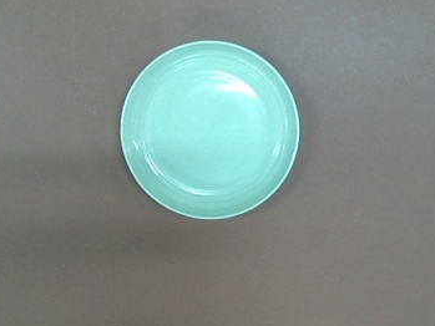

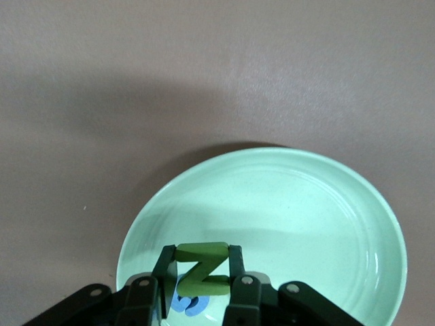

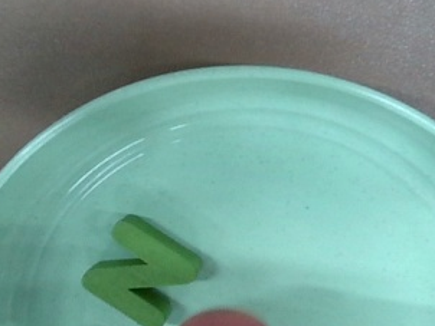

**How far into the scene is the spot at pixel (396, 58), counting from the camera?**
6.6 inches

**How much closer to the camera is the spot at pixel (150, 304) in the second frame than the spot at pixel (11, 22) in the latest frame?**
3.4 inches

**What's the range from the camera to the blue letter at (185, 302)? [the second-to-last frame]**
7.4 inches

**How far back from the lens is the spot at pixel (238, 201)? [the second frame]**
7.3 inches

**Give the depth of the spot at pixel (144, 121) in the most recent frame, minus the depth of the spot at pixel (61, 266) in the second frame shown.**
-1.0 inches

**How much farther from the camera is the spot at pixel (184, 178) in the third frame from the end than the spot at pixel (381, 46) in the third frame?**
15.4 inches

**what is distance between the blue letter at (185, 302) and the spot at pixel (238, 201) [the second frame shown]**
3.2 inches

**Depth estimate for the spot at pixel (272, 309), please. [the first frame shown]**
23.0 inches

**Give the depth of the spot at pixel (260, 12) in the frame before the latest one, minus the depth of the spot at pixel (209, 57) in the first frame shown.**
-14.8 inches

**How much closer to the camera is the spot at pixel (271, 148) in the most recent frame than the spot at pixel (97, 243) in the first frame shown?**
16.0 inches

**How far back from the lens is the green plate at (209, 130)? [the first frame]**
21.7 inches

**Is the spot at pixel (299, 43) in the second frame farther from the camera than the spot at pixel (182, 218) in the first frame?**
no

